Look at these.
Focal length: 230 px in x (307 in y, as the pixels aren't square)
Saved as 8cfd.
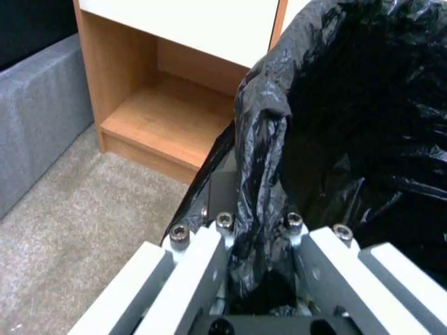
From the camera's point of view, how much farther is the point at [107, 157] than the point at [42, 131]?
approximately 0.104 metres
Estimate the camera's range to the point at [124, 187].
approximately 0.554 metres
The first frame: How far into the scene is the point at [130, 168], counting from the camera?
approximately 0.593 metres
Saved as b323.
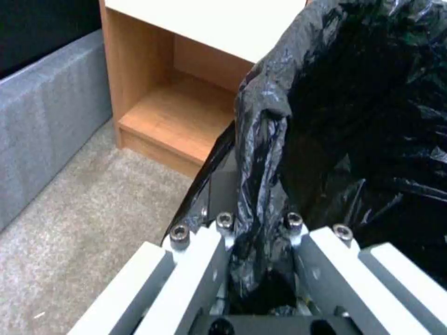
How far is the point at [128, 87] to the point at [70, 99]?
approximately 0.130 metres
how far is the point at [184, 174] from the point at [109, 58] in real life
approximately 0.263 metres
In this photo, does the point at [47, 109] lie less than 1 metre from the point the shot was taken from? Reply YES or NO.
YES
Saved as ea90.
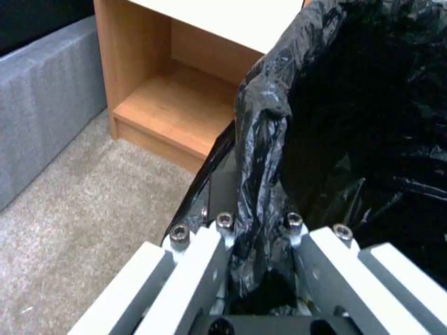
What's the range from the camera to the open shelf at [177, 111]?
approximately 0.602 metres
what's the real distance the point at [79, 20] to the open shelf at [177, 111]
approximately 0.282 metres
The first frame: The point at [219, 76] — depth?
approximately 0.752 metres
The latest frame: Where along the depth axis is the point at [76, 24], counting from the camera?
approximately 0.539 metres
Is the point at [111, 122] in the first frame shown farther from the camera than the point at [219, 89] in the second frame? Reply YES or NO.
NO
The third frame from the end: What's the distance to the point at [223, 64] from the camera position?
approximately 0.730 metres
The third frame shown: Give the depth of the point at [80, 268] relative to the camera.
approximately 0.402 metres
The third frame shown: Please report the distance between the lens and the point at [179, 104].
approximately 0.623 metres
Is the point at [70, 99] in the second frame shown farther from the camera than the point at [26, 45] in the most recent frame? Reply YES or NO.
YES
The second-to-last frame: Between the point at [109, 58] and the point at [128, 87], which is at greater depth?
the point at [128, 87]
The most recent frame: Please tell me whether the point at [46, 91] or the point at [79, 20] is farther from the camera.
the point at [79, 20]
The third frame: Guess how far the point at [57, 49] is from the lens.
approximately 0.473 metres
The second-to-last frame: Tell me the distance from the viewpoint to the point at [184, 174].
approximately 0.599 metres
